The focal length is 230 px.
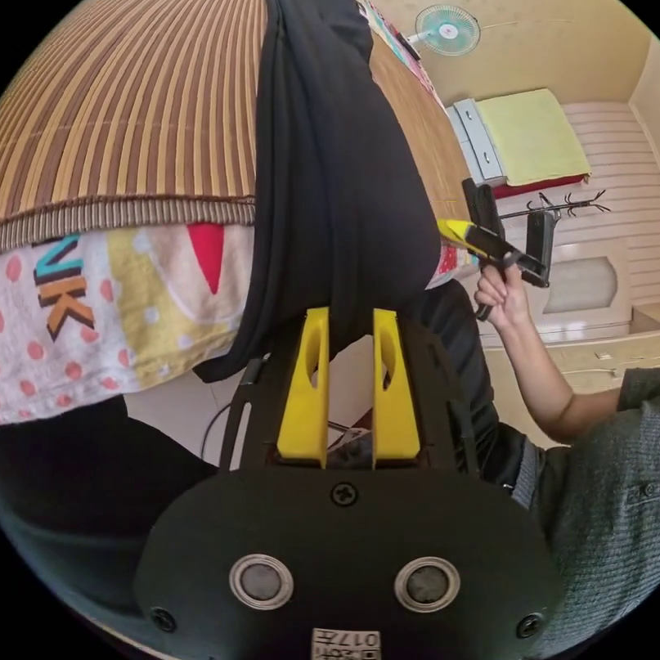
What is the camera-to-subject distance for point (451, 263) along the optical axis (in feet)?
1.254

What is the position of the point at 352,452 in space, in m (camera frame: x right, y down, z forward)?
(0.034, 0.202, 0.350)

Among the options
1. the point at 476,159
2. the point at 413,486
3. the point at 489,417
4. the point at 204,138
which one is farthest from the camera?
the point at 476,159

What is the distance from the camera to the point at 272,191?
92 millimetres

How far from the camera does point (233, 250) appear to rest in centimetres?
9.7

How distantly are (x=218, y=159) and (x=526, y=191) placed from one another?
228.8 centimetres

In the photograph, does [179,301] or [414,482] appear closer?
[414,482]

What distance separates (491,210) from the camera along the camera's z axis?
61.5cm

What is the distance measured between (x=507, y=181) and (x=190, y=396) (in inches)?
87.60

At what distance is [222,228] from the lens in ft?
0.297

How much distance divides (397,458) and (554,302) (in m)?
2.382

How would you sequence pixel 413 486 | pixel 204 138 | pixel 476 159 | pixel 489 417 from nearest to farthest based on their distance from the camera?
1. pixel 413 486
2. pixel 204 138
3. pixel 489 417
4. pixel 476 159

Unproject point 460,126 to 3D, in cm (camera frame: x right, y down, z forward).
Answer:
(97.9, -159.0, 115.8)

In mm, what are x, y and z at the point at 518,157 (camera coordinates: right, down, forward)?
(1413, -1314, 1052)

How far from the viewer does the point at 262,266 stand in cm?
9.9

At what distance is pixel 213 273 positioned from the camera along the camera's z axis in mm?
94

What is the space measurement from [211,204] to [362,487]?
4.49 inches

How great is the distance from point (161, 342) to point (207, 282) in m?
0.034

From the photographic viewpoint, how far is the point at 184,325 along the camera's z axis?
9.3 centimetres

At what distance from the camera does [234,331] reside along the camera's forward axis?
0.389 feet

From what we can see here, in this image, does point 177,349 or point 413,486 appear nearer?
point 413,486

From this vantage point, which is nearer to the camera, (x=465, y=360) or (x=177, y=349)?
(x=177, y=349)

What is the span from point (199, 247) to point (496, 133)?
7.326 ft
